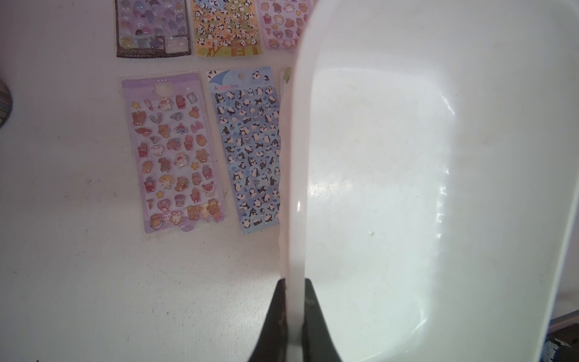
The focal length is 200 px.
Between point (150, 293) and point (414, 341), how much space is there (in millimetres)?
278

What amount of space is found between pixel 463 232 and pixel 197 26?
399mm

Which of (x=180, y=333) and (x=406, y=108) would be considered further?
(x=180, y=333)

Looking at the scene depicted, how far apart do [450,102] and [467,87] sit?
0.01m

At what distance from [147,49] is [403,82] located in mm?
328

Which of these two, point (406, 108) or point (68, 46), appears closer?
point (406, 108)

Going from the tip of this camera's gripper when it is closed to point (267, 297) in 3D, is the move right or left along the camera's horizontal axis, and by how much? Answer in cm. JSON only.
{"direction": "left", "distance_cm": 2.9}

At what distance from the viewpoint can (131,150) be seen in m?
0.26

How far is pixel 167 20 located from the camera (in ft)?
0.97

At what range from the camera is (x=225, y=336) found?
24.6 centimetres

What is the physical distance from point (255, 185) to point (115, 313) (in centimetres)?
20.7

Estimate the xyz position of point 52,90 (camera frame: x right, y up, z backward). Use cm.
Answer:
(-29.5, 10.2, -25.0)

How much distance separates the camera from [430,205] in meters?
0.16

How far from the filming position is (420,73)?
141mm

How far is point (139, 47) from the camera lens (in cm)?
28.0

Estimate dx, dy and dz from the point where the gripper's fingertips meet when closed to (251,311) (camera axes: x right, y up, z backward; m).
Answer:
(-0.048, -0.108, -0.162)

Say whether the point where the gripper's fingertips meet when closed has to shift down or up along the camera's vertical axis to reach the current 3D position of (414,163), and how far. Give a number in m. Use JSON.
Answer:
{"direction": "up", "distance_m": 0.061}

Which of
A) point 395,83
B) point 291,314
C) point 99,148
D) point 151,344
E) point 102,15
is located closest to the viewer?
point 291,314

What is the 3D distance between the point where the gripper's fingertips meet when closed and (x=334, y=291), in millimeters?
68

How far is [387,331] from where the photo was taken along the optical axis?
16.7cm

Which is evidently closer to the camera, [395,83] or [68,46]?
[395,83]

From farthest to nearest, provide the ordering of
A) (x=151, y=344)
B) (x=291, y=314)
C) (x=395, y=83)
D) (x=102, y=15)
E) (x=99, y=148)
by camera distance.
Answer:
1. (x=102, y=15)
2. (x=99, y=148)
3. (x=151, y=344)
4. (x=395, y=83)
5. (x=291, y=314)

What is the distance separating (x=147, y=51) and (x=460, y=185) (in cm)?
39.4

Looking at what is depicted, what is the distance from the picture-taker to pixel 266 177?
28.9 cm

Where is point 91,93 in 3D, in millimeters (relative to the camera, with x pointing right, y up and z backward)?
(-254, 101, -259)

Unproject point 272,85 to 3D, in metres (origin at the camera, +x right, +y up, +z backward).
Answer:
(-0.026, 0.134, -0.313)

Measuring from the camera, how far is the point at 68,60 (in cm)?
25.9
